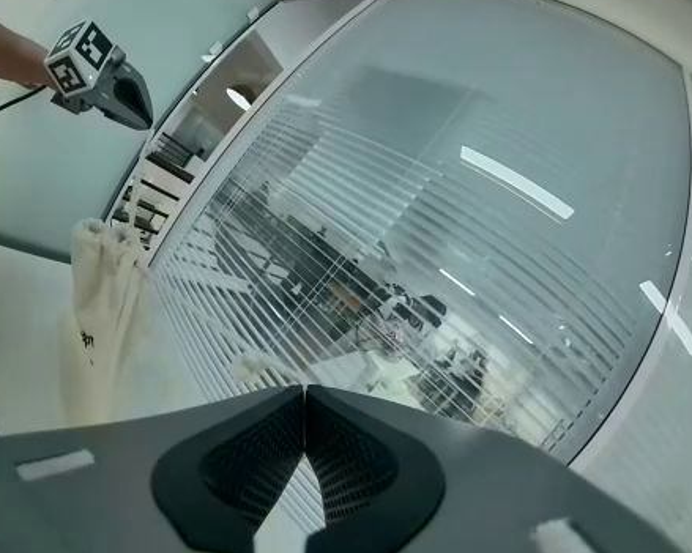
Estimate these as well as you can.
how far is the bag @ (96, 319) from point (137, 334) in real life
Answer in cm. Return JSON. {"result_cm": 10.0}
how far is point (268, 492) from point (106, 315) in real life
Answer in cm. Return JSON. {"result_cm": 57.2}
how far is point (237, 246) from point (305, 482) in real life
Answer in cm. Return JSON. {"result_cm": 54.2}
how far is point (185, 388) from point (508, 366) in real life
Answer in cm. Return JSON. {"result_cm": 60.2}
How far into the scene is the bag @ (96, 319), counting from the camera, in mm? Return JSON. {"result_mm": 340}
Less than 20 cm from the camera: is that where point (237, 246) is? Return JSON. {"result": false}
